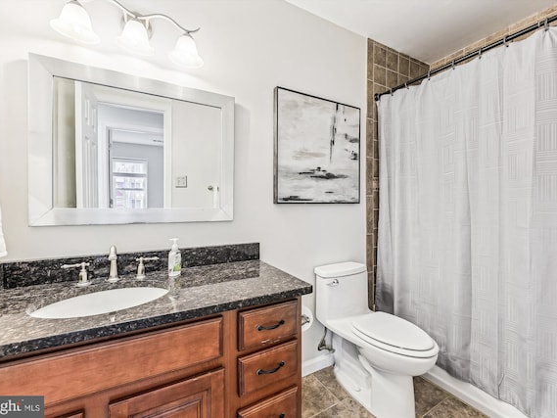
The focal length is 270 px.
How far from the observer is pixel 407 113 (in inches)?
74.6

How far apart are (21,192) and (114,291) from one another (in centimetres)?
56

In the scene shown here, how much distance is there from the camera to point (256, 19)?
5.30 ft

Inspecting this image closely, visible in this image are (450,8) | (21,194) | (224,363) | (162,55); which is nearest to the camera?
(224,363)

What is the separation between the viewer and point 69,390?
74 centimetres

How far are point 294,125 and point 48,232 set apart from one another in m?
1.37

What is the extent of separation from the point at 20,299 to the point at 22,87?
0.84 meters

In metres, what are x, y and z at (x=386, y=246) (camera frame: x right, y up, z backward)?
(0.85, -0.29, -2.06)

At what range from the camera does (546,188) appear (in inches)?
48.8

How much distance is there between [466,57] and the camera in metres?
1.54

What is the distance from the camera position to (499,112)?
1.42 meters

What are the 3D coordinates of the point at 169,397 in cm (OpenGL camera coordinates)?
(-34, -59, -85)

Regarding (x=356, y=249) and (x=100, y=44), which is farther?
(x=356, y=249)

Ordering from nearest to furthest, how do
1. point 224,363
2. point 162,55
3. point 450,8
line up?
point 224,363, point 162,55, point 450,8

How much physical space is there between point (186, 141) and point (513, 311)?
1.93 m

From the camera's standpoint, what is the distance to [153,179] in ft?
4.48

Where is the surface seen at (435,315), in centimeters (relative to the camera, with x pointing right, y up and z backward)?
(104, -70, -173)

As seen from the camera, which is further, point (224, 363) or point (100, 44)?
point (100, 44)

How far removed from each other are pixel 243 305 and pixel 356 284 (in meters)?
1.10

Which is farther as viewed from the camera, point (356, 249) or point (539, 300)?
point (356, 249)

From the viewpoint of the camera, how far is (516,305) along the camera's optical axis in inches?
52.4

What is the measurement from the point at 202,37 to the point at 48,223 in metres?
1.17

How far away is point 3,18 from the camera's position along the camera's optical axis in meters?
1.12
